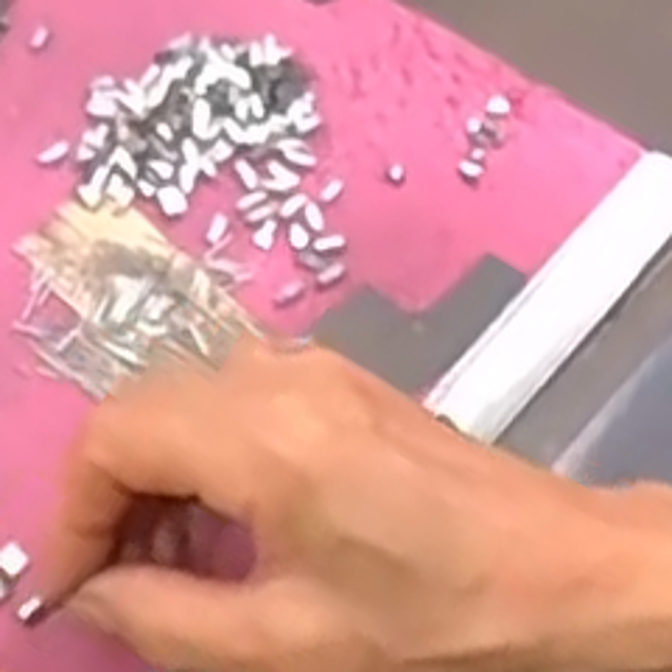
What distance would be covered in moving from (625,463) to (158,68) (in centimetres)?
18.6

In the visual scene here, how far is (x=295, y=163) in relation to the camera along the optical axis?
0.490 metres

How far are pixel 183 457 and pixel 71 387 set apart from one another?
0.363 feet

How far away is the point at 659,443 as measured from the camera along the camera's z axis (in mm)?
452

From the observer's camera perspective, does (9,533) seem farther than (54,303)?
No

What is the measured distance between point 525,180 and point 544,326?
53 millimetres

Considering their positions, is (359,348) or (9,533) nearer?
(9,533)

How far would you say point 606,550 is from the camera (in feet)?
1.130

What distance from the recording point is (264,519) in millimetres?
338

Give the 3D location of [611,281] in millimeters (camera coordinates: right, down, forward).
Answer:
(79, -16, 479)

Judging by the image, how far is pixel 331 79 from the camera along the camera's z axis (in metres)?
0.515

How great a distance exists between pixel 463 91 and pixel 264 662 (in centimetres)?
22.9

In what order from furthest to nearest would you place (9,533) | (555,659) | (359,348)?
(359,348)
(9,533)
(555,659)

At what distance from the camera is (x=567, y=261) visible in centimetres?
48.3

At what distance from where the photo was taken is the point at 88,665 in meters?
0.399

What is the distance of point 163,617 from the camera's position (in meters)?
0.356

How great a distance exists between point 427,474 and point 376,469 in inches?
0.45

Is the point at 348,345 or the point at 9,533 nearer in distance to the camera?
the point at 9,533

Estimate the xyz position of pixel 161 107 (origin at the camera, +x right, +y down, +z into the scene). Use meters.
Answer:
(-0.053, -0.069, 0.497)

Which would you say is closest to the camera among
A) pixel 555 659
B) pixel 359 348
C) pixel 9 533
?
pixel 555 659

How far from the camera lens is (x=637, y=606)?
0.340 meters

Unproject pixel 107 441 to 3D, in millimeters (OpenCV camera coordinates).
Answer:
(-48, 22, 348)

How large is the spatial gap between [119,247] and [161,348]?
3.7 centimetres
